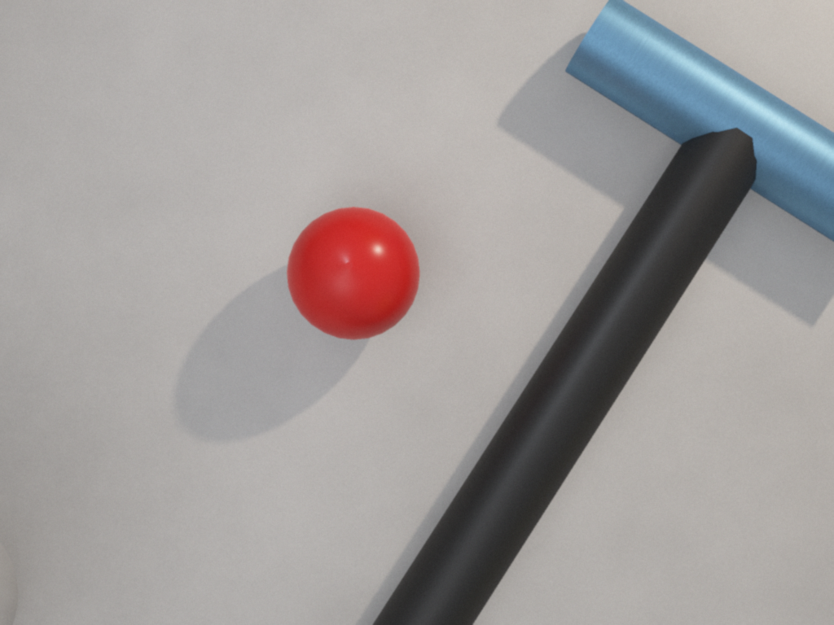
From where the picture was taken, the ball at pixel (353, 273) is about 27 cm away.
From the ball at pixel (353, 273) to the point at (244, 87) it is 8 cm.
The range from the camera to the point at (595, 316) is 29 cm.
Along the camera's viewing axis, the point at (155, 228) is 32 cm out.
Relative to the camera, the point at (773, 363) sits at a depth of 31 cm.
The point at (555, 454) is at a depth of 29 cm.
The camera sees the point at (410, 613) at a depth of 28 cm.
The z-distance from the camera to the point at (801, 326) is 31 cm.
